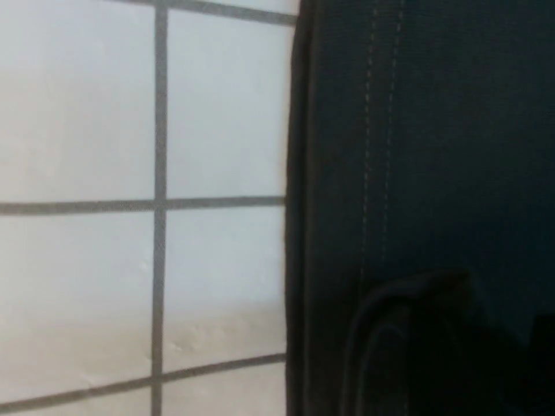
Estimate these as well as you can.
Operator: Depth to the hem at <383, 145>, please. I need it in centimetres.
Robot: Roughly 12.5 cm
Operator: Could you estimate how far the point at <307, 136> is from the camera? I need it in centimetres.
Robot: Roughly 11.7 cm
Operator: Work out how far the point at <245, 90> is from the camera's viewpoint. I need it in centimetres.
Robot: Roughly 10.9 cm
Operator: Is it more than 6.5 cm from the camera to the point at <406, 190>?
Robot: Yes
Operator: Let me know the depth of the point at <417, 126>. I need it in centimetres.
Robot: Roughly 12.8 cm
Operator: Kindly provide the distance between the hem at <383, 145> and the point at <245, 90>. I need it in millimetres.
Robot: Roughly 37 mm
